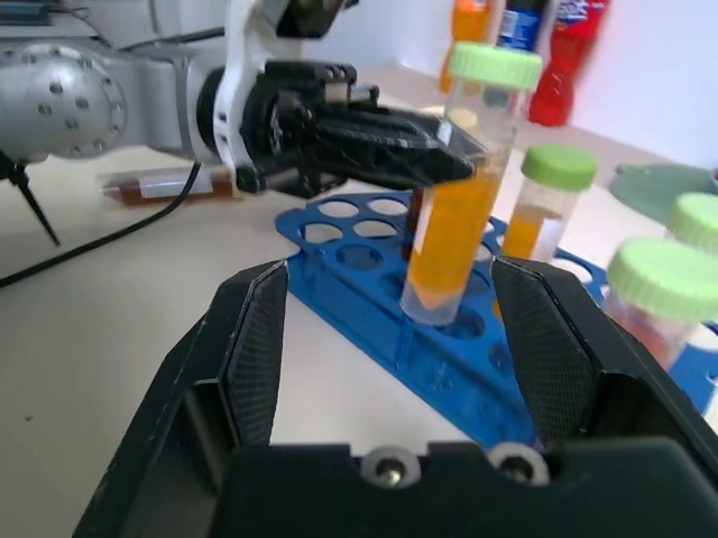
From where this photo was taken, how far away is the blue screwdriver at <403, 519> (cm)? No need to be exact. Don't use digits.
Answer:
No blue screwdriver in view.
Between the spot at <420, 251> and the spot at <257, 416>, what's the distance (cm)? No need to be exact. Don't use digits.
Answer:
Fourteen centimetres.
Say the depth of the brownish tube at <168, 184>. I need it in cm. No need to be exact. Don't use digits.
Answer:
Thirty-five centimetres.
